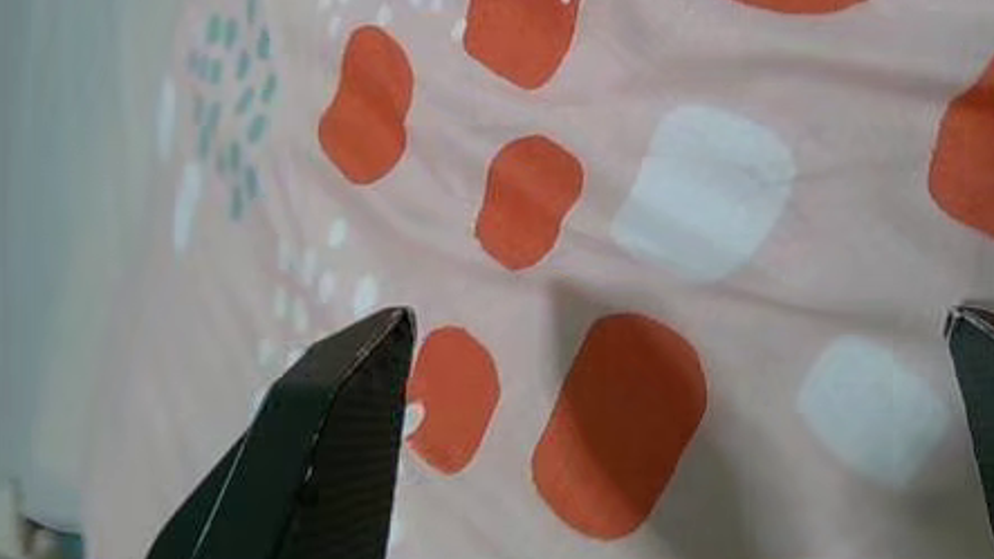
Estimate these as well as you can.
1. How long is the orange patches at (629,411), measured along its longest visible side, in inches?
1.4 in.
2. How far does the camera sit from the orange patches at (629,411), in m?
0.141 m.
